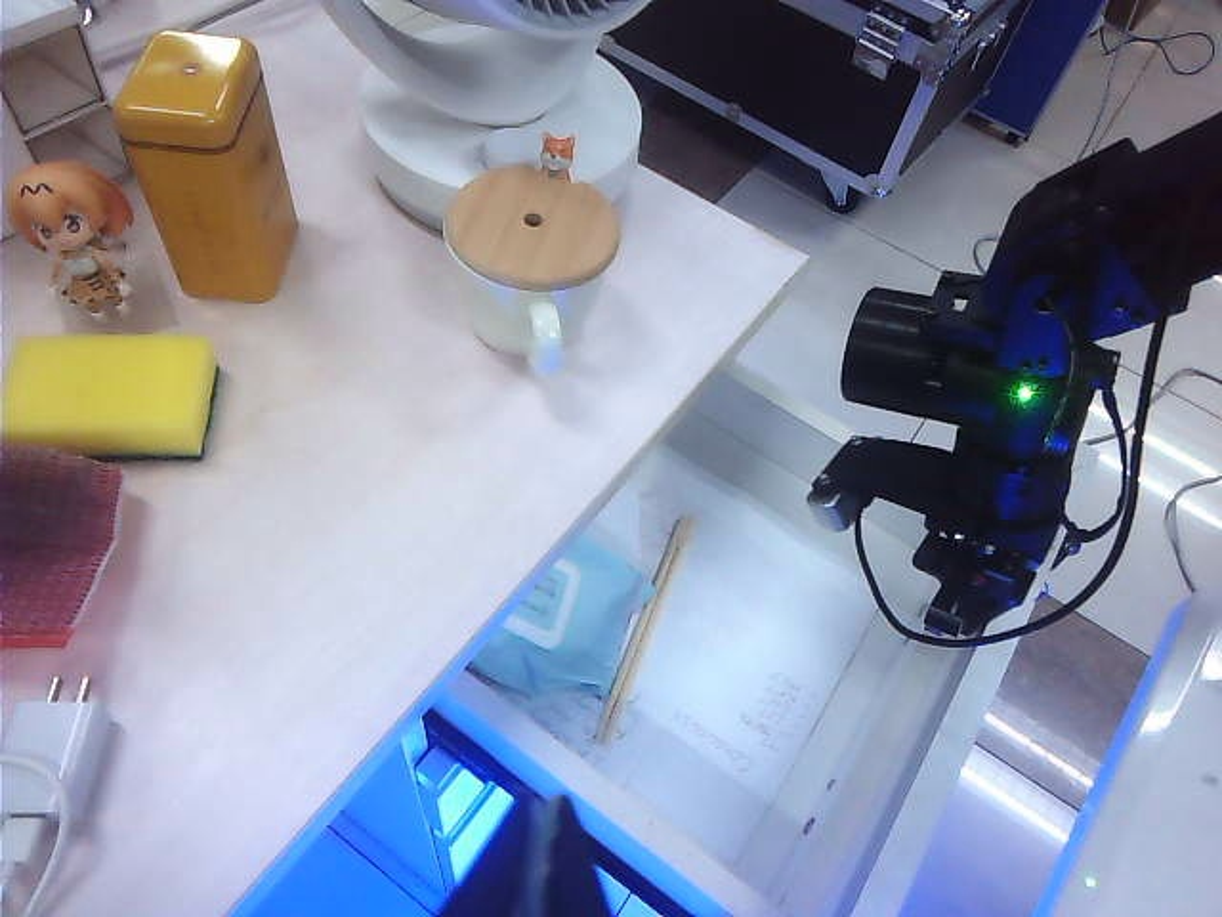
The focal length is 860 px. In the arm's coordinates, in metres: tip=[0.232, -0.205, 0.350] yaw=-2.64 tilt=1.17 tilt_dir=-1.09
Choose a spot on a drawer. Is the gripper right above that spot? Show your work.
Drawer: at (917, 767)
Spot straight below the gripper: below the picture
Offset right in the picture ≈ 0.195 m
Offset up in the picture ≈ 0.139 m
Picture right, in the arm's axes = (cos(yaw), sin(yaw)) = (cos(-2.64), sin(-2.64)) = (-0.877, -0.481)
Picture up, in the arm's axes = (-sin(yaw), cos(yaw)) = (0.481, -0.877)
Move = offset right × picture right + offset up × picture up = 0.195 × (-0.877, -0.481) + 0.139 × (0.481, -0.877) = (-0.104, -0.216) m
New position = tip + move = (0.232, -0.205) + (-0.104, -0.216) = (0.128, -0.421) m
Length of the move = √((-0.104)² + (-0.216)²) = 0.240 m
Lined up (within 0.02 m)? 0.240 ≥ 0.02, so no
